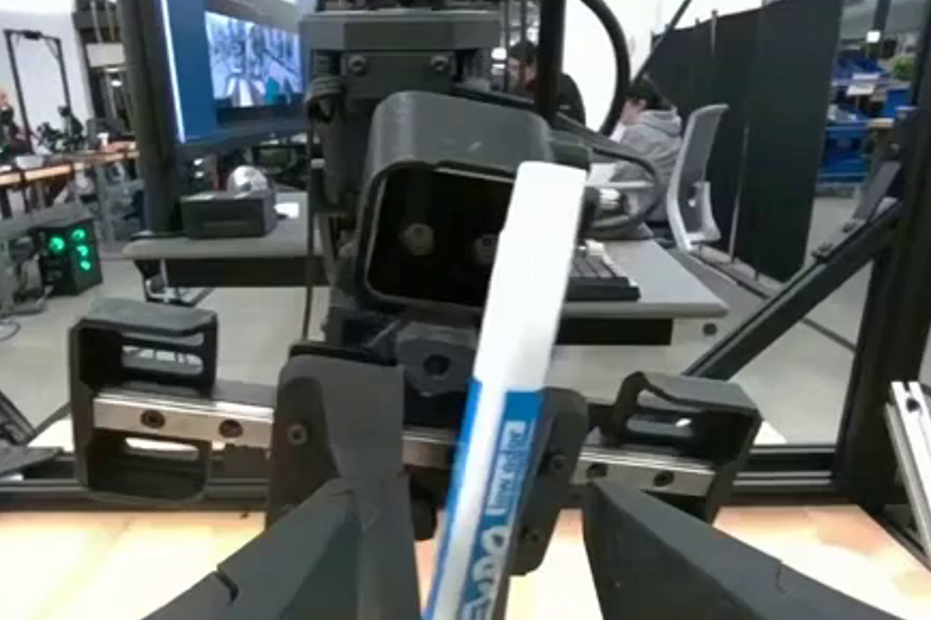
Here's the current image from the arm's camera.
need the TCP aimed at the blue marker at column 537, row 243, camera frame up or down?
up
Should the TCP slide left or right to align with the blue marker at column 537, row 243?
right
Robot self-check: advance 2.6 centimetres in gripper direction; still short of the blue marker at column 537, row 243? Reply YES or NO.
NO
